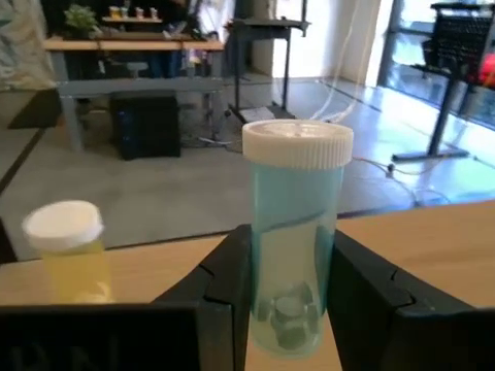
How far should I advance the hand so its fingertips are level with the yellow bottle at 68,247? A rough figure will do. 18mm.
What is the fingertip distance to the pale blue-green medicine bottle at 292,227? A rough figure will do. 27mm.
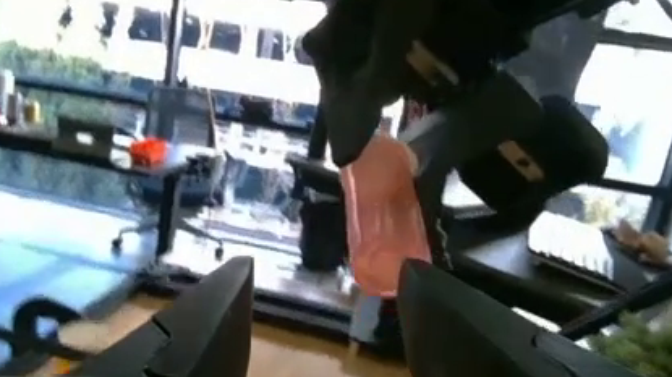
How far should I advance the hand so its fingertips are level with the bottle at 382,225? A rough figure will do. 68mm.
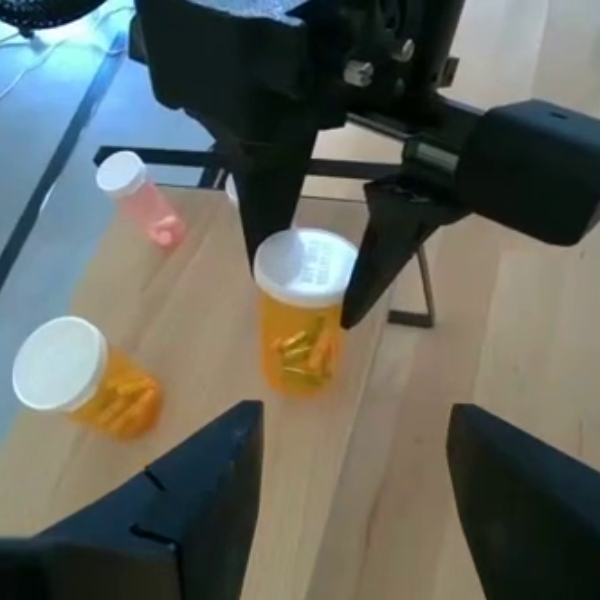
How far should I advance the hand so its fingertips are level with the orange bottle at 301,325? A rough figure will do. 150mm.
